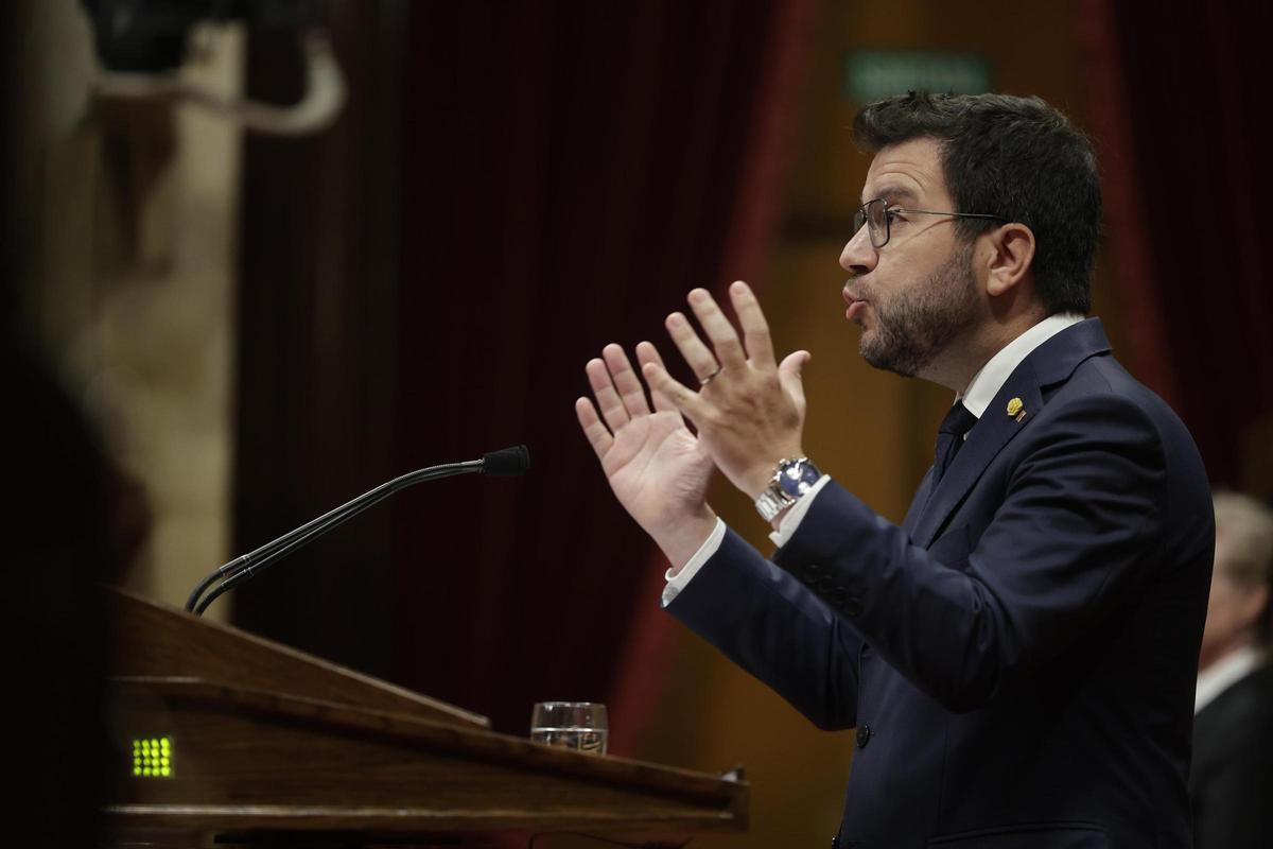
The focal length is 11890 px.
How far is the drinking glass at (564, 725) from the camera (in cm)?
1014.1
